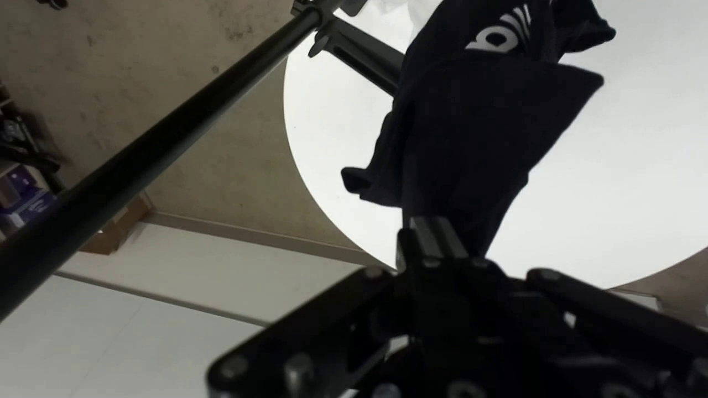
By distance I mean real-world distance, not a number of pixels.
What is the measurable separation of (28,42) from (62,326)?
4.645 feet

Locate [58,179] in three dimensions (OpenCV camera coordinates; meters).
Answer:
(-1.790, -0.123, 2.461)

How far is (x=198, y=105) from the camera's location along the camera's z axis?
32.7 centimetres

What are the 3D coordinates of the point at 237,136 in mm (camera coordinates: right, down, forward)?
(-546, -298, 1906)

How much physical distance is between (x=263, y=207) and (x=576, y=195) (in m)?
1.667

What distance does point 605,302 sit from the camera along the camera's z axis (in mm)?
109

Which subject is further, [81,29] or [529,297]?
[81,29]

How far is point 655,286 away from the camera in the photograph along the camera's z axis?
6.176 ft

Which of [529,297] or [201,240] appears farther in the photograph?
[201,240]

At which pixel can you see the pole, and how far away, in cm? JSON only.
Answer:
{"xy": [166, 141], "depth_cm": 29.1}

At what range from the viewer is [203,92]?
1.111ft

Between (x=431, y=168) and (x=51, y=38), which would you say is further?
(x=51, y=38)

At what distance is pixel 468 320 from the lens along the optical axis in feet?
0.315

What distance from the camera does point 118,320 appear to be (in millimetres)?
2132

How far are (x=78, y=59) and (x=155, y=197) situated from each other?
820mm

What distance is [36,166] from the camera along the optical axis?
2242 mm

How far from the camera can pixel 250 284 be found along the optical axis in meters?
2.238

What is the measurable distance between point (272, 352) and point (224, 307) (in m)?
2.241
